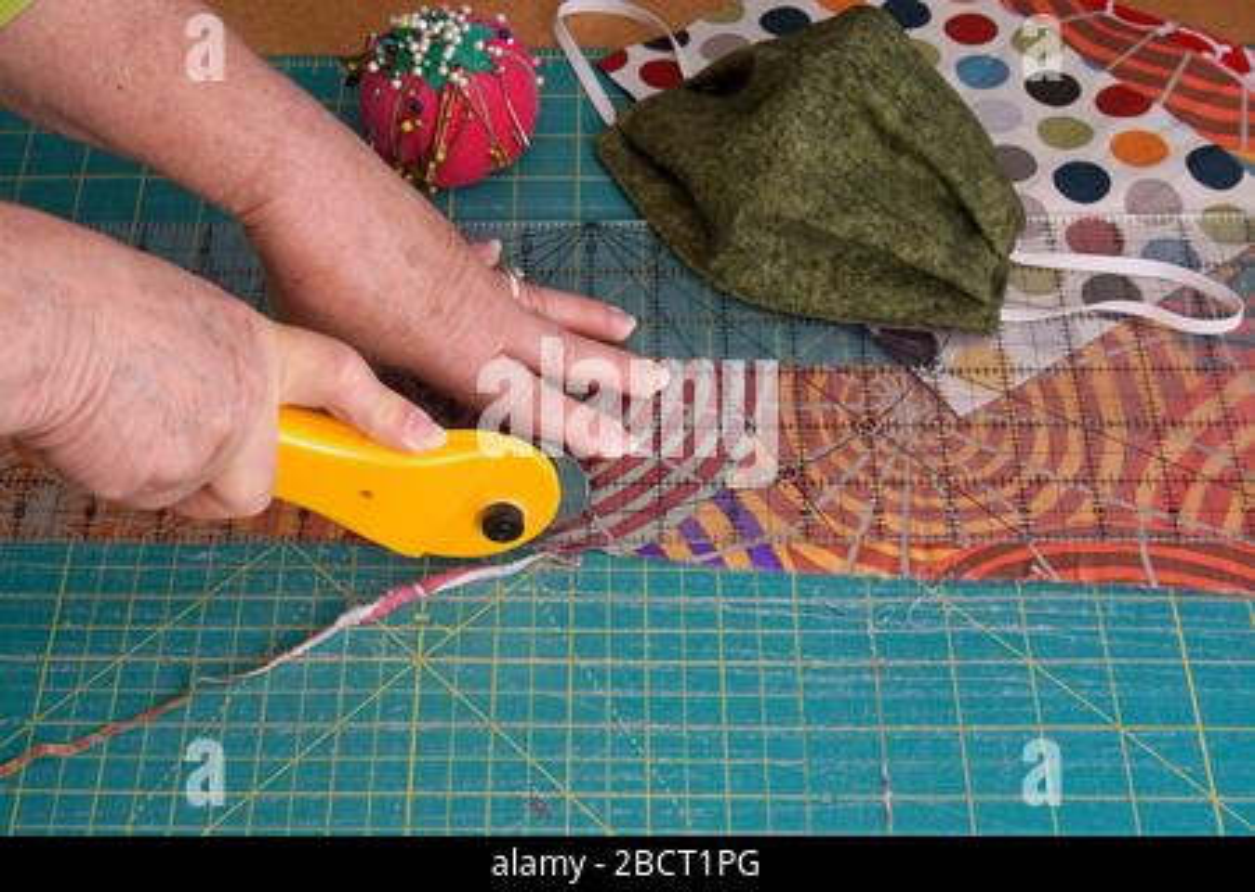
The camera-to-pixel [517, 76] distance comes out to 0.715 metres.
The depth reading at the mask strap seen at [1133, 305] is 0.716 metres.
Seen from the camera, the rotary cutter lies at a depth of 0.633 metres.
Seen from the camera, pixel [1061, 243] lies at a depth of 0.732 metres.
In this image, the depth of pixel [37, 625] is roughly 0.667 metres.
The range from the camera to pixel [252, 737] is 0.644 metres.
